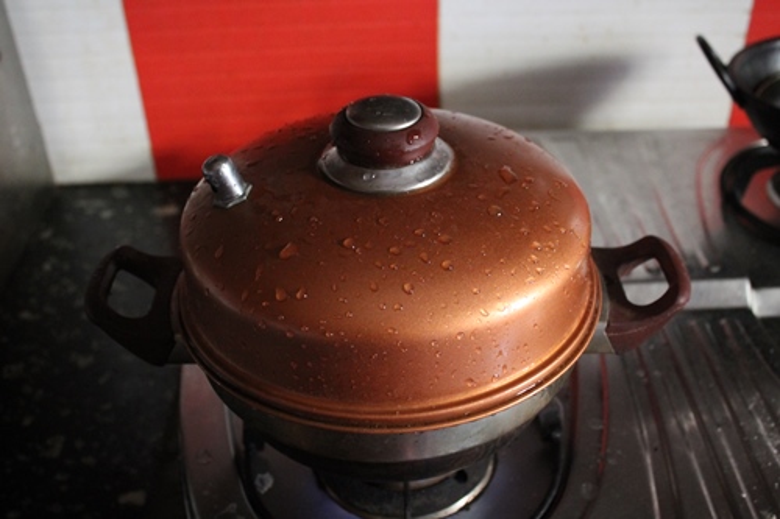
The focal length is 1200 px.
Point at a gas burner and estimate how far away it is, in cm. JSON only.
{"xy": [322, 494], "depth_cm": 82.3}
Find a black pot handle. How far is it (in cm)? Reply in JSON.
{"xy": [158, 315], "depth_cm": 77.1}
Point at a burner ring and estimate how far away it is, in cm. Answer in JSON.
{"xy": [411, 493], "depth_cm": 81.2}
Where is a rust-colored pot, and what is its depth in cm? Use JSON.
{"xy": [387, 284], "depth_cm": 64.8}
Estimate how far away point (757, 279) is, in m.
0.96
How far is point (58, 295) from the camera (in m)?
1.03
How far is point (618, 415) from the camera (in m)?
0.86
